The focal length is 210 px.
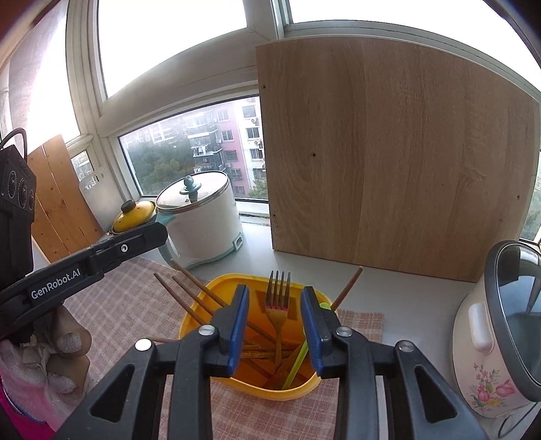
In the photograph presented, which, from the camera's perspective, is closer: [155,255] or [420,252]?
[420,252]

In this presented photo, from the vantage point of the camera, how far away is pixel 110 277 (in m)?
0.446

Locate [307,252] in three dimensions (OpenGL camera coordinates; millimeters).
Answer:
(77, -67, -428)

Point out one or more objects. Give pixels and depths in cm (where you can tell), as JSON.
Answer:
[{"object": "fork", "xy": [278, 306], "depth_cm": 20.3}, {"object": "green utensil", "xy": [298, 361]}, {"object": "yellow utensil holder", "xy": [201, 315], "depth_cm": 20.7}, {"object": "floral rice cooker", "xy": [501, 327]}, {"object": "wooden board", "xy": [391, 161], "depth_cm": 28.3}]

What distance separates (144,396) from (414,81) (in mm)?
402

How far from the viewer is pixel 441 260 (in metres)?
0.305

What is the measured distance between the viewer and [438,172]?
0.825ft

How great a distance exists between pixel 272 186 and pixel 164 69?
1.326 ft

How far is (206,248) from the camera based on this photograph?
0.423 metres

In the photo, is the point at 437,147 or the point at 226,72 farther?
the point at 226,72

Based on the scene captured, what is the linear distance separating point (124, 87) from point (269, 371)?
2.565ft

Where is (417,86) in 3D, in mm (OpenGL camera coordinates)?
(215, 203, -209)

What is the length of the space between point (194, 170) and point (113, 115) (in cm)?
37.5

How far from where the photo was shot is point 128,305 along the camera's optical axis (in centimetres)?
36.8

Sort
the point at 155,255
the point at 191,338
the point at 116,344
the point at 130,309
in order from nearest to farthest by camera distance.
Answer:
the point at 191,338, the point at 116,344, the point at 130,309, the point at 155,255

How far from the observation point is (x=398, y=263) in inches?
13.85

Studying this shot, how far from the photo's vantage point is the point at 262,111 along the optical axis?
0.332m

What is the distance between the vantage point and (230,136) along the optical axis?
19.98 inches
